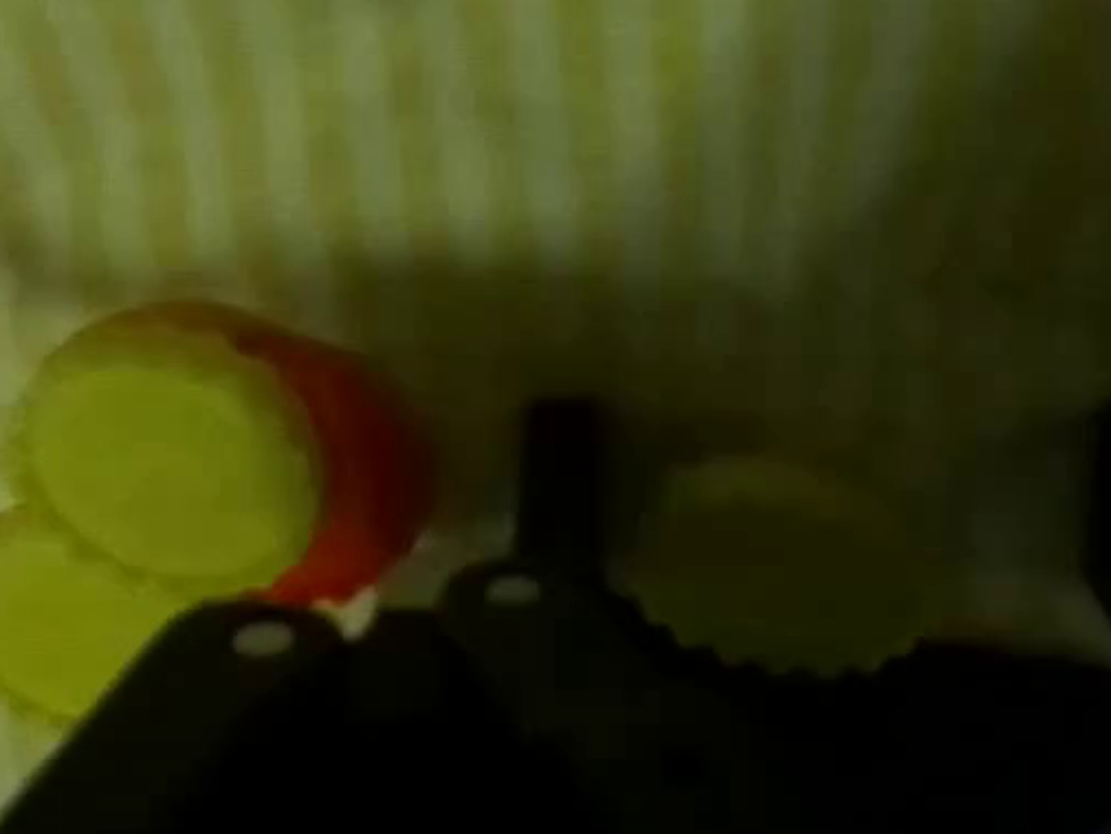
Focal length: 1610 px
What's the overall length of the round yellow disc @ 777,571?
~3.4 cm.
